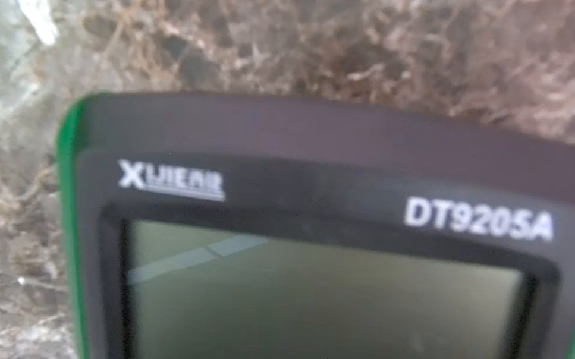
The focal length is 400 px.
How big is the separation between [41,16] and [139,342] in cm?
6.4

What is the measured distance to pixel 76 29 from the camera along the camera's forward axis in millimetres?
84

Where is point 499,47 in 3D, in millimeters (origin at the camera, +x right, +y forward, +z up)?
(39, 76, 22)

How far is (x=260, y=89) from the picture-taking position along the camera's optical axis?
0.270ft

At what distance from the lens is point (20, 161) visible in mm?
91

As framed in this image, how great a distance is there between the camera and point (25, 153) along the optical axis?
0.297ft

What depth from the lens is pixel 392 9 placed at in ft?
0.25

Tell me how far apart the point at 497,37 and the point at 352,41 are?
0.03 metres

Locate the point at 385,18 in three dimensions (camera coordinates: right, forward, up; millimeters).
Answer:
(18, 77, 27)

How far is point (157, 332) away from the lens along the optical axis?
62 millimetres

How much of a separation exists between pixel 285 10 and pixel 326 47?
1.0cm

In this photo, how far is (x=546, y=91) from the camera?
0.08m

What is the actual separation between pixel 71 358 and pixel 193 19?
8.3 centimetres

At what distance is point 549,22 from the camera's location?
0.244 feet

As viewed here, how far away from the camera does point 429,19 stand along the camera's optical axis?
7.7 cm

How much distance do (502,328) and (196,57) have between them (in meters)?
0.07

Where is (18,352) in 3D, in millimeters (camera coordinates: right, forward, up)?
(-70, 101, -42)
